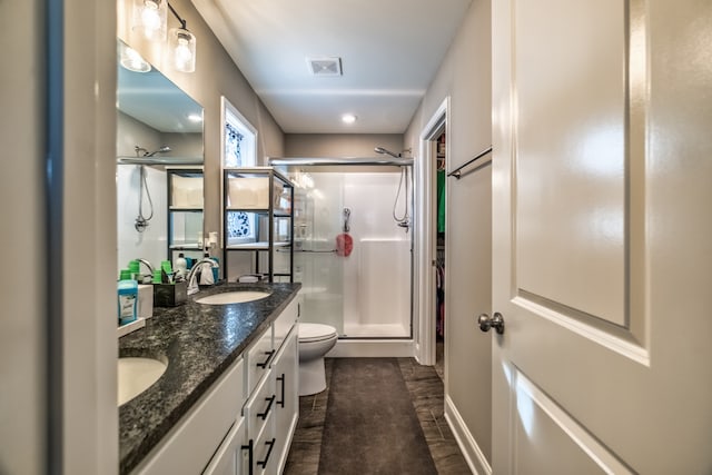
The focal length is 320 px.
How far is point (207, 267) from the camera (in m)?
1.772
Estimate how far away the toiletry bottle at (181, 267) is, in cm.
153.2
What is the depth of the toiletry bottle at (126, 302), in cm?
102.9
